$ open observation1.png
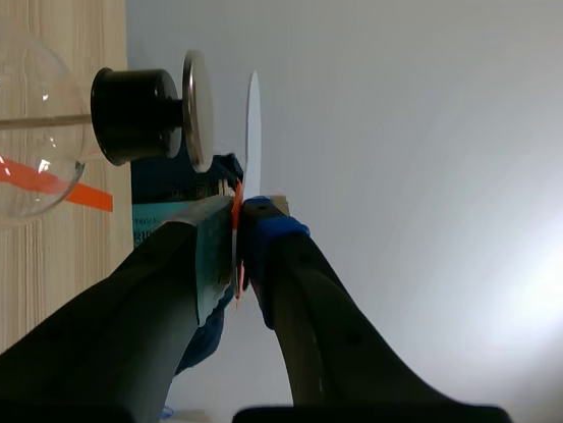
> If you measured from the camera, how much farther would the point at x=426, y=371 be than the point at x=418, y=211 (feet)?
About 1.9 feet.
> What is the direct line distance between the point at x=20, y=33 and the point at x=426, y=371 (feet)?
6.5 feet or so.
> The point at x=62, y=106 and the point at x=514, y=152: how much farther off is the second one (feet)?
3.3 feet more distance.
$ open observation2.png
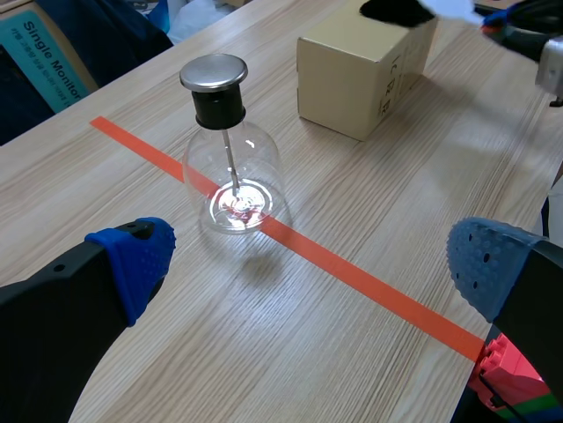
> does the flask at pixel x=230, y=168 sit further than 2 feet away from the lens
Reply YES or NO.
NO.
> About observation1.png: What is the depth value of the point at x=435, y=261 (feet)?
Roughly 4.6 feet from the viewpoint.
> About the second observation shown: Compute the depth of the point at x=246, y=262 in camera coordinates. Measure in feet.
1.1 feet or so.
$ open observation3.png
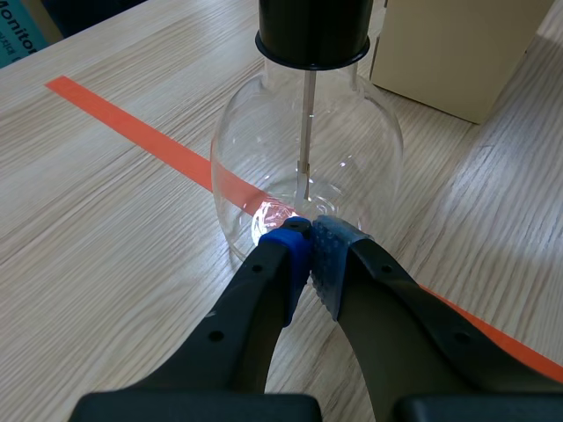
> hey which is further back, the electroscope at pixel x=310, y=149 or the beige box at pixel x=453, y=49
The beige box is more distant.
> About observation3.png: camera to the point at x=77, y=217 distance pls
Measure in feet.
I'd say 0.7 feet.
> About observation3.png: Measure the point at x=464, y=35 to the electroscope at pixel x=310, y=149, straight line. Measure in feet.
My estimate is 0.6 feet.
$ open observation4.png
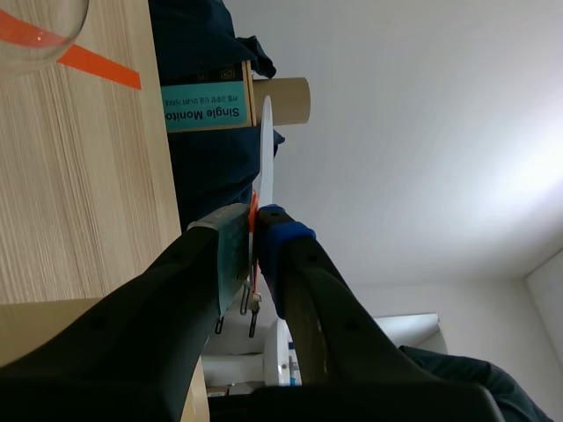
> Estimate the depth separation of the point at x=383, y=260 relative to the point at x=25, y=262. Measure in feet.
Around 6.4 feet deeper.
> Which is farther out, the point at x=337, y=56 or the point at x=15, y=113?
Probably the point at x=337, y=56.
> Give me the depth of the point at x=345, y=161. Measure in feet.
4.6 feet.
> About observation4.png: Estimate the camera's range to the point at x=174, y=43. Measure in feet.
It's about 1.6 feet away.
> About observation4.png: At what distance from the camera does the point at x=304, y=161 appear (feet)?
The depth is 4.6 feet.
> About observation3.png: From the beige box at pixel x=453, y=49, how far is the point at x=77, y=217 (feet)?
~0.9 feet
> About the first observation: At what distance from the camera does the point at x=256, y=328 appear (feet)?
The depth is 5.2 feet.
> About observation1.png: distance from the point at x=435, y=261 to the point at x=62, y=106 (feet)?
approx 4.6 feet
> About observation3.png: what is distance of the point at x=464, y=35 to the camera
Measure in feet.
Roughly 0.8 feet from the viewpoint.
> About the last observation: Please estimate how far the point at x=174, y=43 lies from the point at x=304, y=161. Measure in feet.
They're about 3.1 feet apart.
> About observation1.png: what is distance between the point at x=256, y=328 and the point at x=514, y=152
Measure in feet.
I'd say 3.6 feet.
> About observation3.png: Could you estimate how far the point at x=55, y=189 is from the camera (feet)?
Estimated at 0.8 feet.
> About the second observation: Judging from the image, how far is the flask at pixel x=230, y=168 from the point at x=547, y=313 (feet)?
Roughly 0.8 feet in a straight line.
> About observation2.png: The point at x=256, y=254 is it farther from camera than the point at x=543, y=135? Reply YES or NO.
NO.
